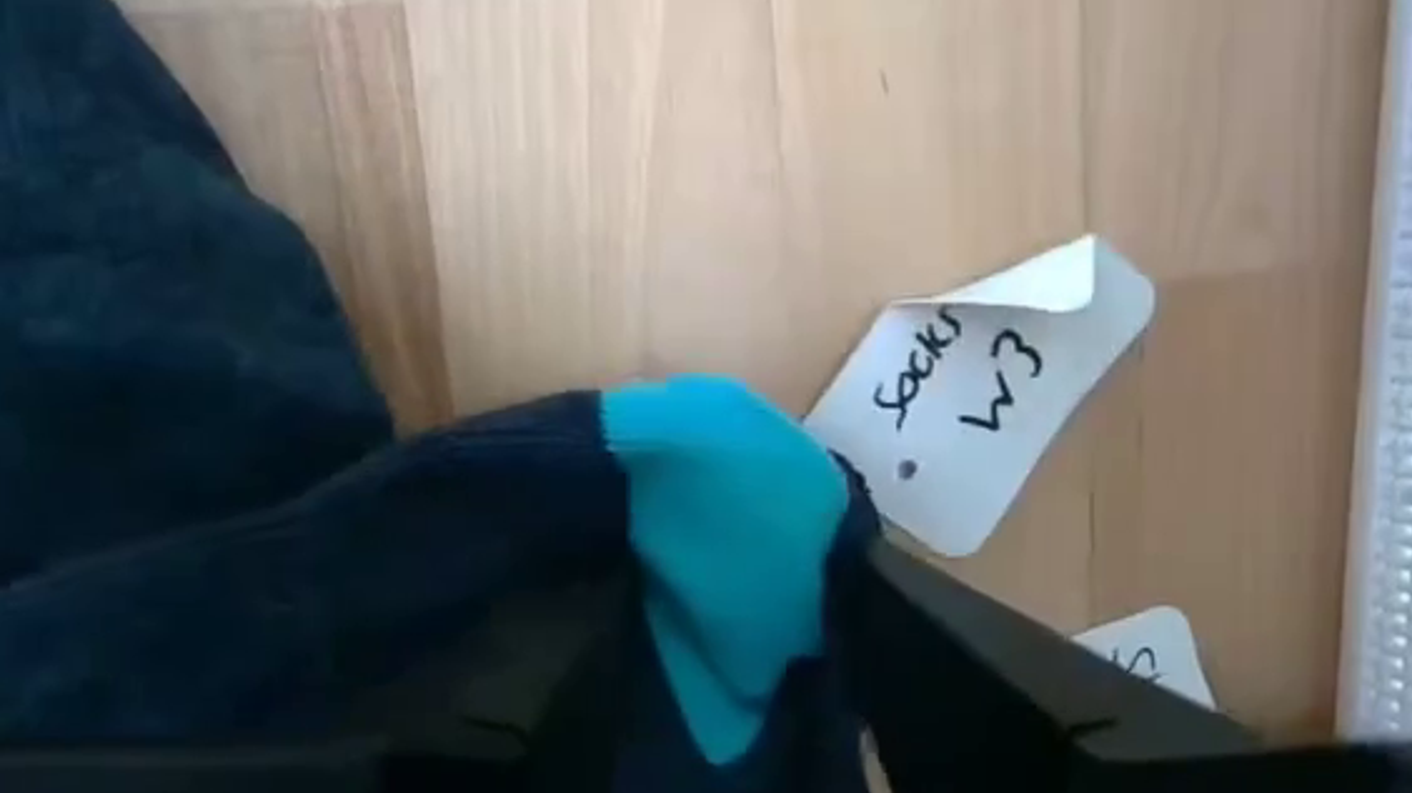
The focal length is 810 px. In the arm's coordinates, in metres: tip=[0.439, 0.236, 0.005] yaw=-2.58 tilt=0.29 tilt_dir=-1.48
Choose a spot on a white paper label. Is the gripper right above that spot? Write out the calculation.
White paper label: at (995, 391)
Where the gripper would land: (741, 579)
Offset right in the image ≈ 0.036 m
Offset up in the image ≈ 0.026 m
Image right, in the arm's axes = (cos(yaw), sin(yaw)) = (cos(-2.58), sin(-2.58)) = (-0.846, -0.533)
Image up, in the arm's axes = (-sin(yaw), cos(yaw)) = (0.533, -0.846)
Move = offset right × image right + offset up × image up = 0.036 × (-0.846, -0.533) + 0.026 × (0.533, -0.846) = (-0.017, -0.041) m
New position = tip + move = (0.439, 0.236) + (-0.017, -0.041) = (0.422, 0.195) m
Length of the move = √((-0.017)² + (-0.041)²) = 0.044 m
Lined up (within 0.02 m)? 0.044 ≥ 0.02, so no
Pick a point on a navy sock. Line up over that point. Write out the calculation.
Navy sock: at (727, 581)
Where the gripper would land: (741, 579)
Offset right in the image ≈ -0.005 m
Offset up in the image ≈ 0.003 m
Image right, in the arm's axes = (cos(yaw), sin(yaw)) = (cos(-2.58), sin(-2.58)) = (-0.846, -0.533)
Image up, in the arm's axes = (-sin(yaw), cos(yaw)) = (0.533, -0.846)
Move = offset right × image right + offset up × image up = -0.005 × (-0.846, -0.533) + 0.003 × (0.533, -0.846) = (0.006, 0.000) m
New position = tip + move = (0.439, 0.236) + (0.006, 0.000) = (0.445, 0.236) m
Length of the move = √(0.006² + 0.000²) = 0.006 m
Already lined up (within 0.02 m)? 0.006 < 0.02, so yes
